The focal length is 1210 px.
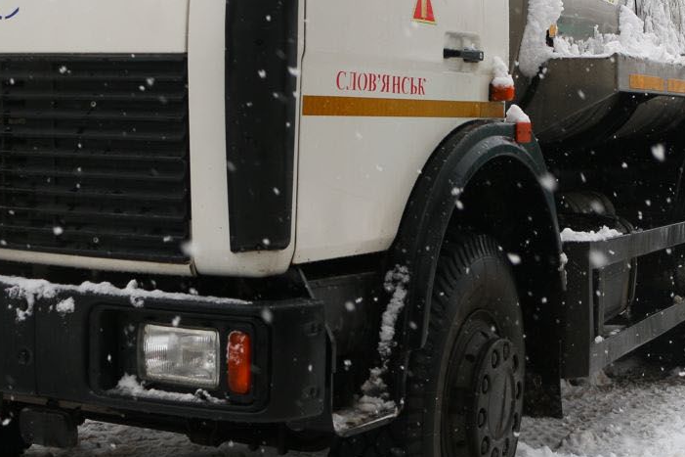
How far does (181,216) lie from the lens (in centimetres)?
308

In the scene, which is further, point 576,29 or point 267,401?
point 576,29

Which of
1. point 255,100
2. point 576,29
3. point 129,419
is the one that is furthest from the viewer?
point 576,29

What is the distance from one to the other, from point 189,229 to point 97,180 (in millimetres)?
290

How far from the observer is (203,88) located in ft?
9.85

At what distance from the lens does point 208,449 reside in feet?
17.4

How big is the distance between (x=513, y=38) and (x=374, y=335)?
1.67 meters

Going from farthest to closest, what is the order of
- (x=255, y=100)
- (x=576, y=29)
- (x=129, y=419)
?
(x=576, y=29), (x=129, y=419), (x=255, y=100)

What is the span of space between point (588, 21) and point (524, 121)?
1.19 metres

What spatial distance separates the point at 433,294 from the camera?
369 cm

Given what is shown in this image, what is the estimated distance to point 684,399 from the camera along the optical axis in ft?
21.4

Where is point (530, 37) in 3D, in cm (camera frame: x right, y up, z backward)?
(75, 76, -476)

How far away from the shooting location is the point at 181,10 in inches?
119

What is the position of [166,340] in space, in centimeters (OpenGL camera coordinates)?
(-43, -27, -312)

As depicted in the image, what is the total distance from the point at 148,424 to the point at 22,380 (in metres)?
0.39

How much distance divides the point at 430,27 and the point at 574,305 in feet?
4.20

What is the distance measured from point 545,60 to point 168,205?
2.18 m

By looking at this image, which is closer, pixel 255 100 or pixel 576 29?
pixel 255 100

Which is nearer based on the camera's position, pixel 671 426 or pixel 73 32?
pixel 73 32

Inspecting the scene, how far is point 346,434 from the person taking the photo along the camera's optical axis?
10.5 ft

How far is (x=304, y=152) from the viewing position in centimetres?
315

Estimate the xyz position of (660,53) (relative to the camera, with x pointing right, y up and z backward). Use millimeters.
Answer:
(1571, 864, -5845)

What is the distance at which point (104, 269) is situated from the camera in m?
3.26
